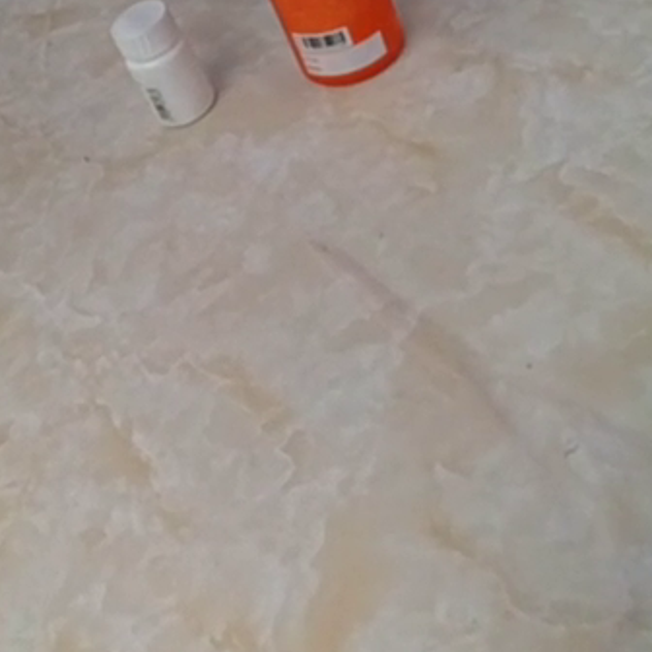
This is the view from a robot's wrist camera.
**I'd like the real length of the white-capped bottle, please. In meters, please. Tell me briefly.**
It measures roughly 0.063 m.

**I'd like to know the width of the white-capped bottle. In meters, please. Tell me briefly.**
I'd say 0.029 m.

